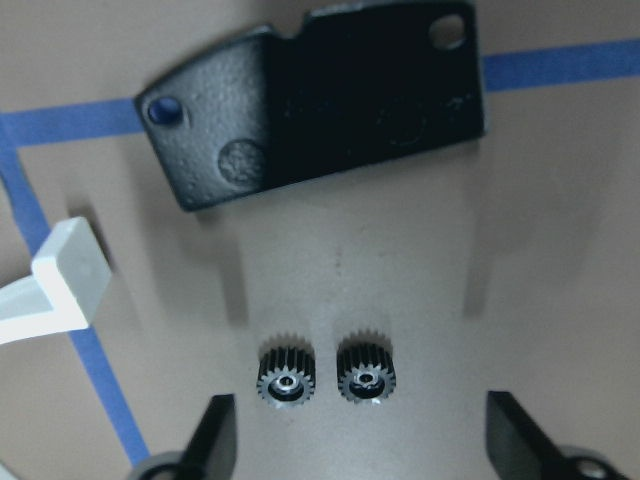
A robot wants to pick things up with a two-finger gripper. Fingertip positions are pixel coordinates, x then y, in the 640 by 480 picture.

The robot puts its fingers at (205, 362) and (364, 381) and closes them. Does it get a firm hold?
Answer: No

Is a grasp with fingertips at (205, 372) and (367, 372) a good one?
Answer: No

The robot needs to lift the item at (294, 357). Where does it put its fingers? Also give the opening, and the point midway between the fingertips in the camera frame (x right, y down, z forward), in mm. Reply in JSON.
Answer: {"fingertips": [[261, 424], [316, 311]], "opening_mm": 61, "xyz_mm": [-14, 49, 175]}

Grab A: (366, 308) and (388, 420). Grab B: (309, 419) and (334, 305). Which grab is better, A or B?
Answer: A

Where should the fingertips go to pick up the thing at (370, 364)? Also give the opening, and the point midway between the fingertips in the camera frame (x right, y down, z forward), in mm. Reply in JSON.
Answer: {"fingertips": [[353, 415], [375, 319]], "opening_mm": 49, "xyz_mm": [16, 49, 176]}

